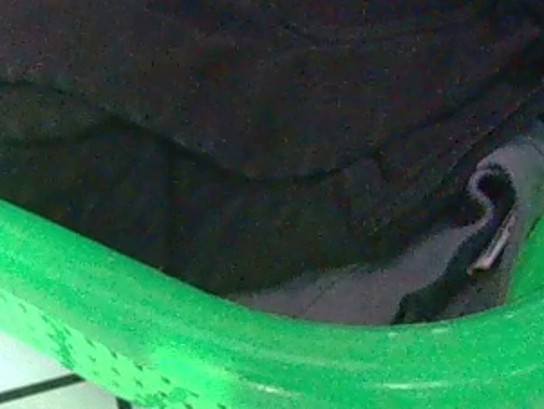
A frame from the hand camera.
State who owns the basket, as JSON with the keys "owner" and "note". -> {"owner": null, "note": "The photo can't show who owns it."}
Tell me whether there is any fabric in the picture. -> Yes, there is.
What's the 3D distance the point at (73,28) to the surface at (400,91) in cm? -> 10.5 cm
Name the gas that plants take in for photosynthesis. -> Carbon dioxide.
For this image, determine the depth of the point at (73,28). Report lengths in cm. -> 22.4 cm
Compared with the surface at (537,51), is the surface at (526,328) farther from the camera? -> Nope
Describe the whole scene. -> A green plastic basket with a rounded rim holds a pile of dark cloth, with some greyish fabric folded near the right side. Part of a pale floor with dark lines shows at the lower left. The image is a bit grainy.
